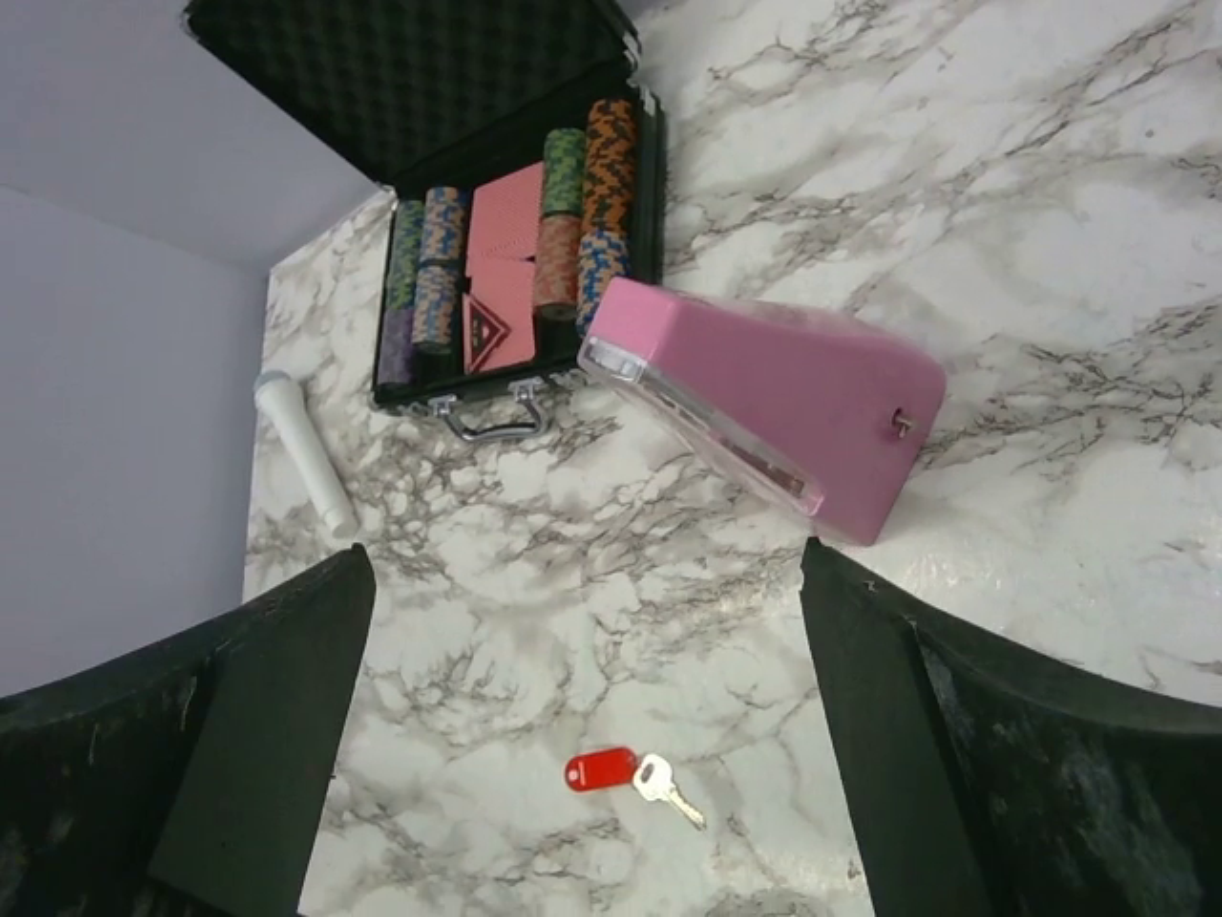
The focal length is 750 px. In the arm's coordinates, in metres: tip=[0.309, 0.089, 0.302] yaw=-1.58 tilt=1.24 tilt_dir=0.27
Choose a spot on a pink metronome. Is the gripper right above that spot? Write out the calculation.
Pink metronome: at (808, 405)
Spot straight below the gripper: (978, 620)
Error right in the image ≈ -0.030 m
Error up in the image ≈ 0.088 m
Image right, in the arm's axes = (cos(yaw), sin(yaw)) = (cos(-1.58), sin(-1.58)) = (-0.009, -1.000)
Image up, in the arm's axes = (-sin(yaw), cos(yaw)) = (1.000, -0.009)
Move = error right · image right + error up · image up = -0.030 · (-0.009, -1.000) + 0.088 · (1.000, -0.009) = (0.088, 0.029) m
New position = tip + move = (0.309, 0.089) + (0.088, 0.029) = (0.397, 0.118) m
Distance to move = √(0.088² + 0.029²) = 0.093 m
Lined up (within 0.02 m)? 0.093 ≥ 0.02, so no
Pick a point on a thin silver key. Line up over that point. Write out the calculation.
Thin silver key: at (655, 774)
Spot straight below the gripper: (978, 620)
Error right in the image ≈ -0.200 m
Error up in the image ≈ -0.083 m
Image right, in the arm's axes = (cos(yaw), sin(yaw)) = (cos(-1.58), sin(-1.58)) = (-0.009, -1.000)
Image up, in the arm's axes = (-sin(yaw), cos(yaw)) = (1.000, -0.009)
Move = error right · image right + error up · image up = -0.200 · (-0.009, -1.000) + (-0.083) · (1.000, -0.009) = (-0.081, 0.201) m
New position = tip + move = (0.309, 0.089) + (-0.081, 0.201) = (0.228, 0.290) m
Distance to move = √((-0.081)² + 0.201²) = 0.217 m
Lined up already (within 0.02 m)? 0.217 ≥ 0.02, so no
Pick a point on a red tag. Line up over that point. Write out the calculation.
Red tag: at (604, 768)
Spot straight below the gripper: (978, 620)
Error right in the image ≈ -0.233 m
Error up in the image ≈ -0.081 m
Image right, in the arm's axes = (cos(yaw), sin(yaw)) = (cos(-1.58), sin(-1.58)) = (-0.009, -1.000)
Image up, in the arm's axes = (-sin(yaw), cos(yaw)) = (1.000, -0.009)
Move = error right · image right + error up · image up = -0.233 · (-0.009, -1.000) + (-0.081) · (1.000, -0.009) = (-0.079, 0.234) m
New position = tip + move = (0.309, 0.089) + (-0.079, 0.234) = (0.230, 0.323) m
Distance to move = √((-0.079)² + 0.234²) = 0.247 m
Lined up already (within 0.02 m)? 0.247 ≥ 0.02, so no
